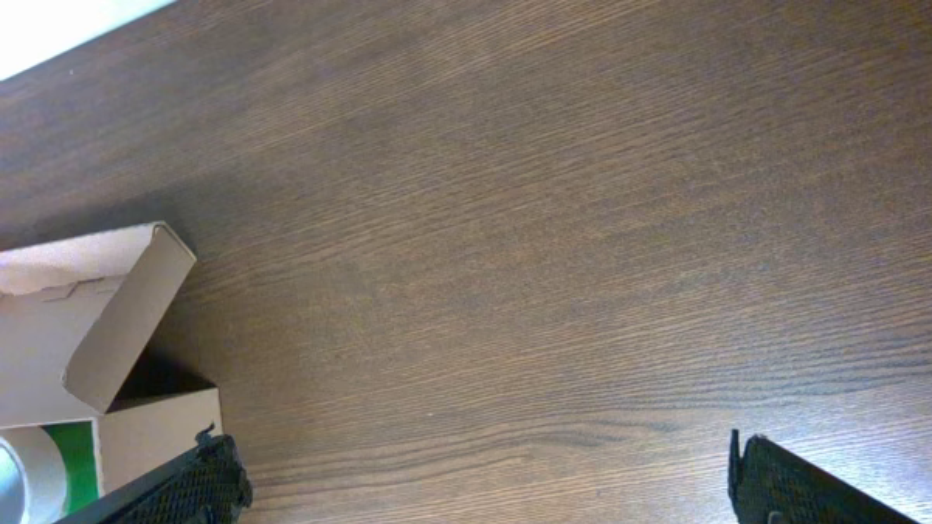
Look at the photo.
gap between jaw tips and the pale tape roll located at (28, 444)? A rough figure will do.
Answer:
42 centimetres
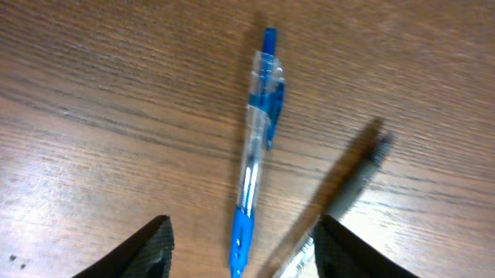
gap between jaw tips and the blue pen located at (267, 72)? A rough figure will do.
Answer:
6 centimetres
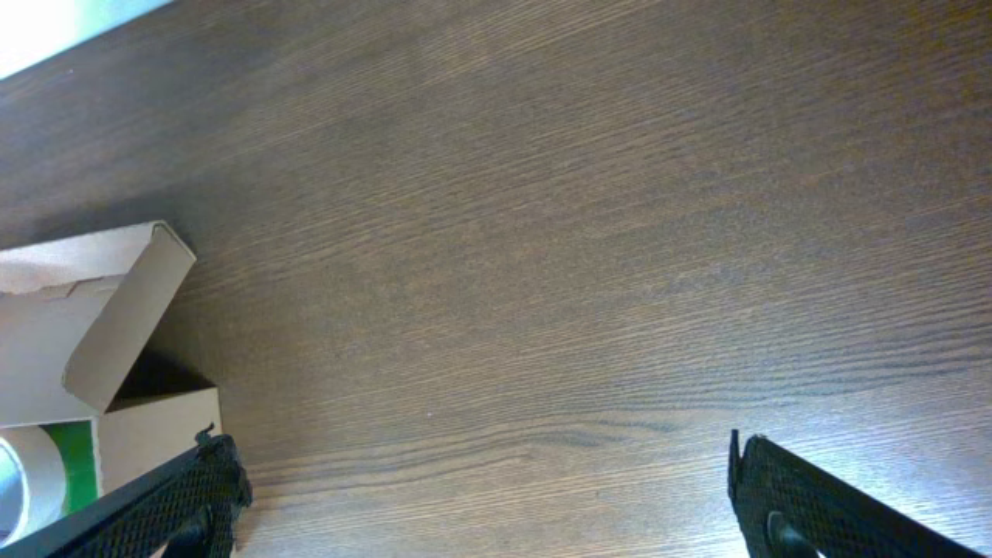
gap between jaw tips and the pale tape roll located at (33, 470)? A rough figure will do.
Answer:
42 centimetres
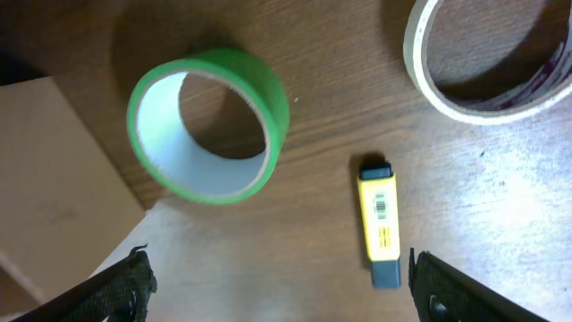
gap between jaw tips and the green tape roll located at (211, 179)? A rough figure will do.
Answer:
12 centimetres
